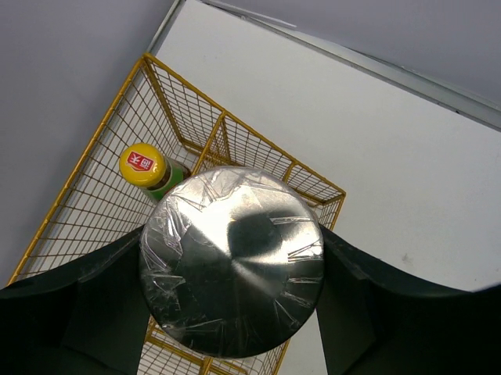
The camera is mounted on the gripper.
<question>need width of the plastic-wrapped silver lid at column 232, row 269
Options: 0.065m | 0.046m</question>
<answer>0.065m</answer>
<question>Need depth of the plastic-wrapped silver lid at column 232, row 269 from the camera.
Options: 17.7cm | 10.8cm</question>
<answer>10.8cm</answer>
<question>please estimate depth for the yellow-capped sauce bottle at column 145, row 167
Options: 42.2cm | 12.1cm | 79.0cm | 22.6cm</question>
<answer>22.6cm</answer>
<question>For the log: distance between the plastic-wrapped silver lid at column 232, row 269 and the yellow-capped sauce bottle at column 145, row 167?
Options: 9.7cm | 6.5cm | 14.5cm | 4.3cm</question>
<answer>14.5cm</answer>
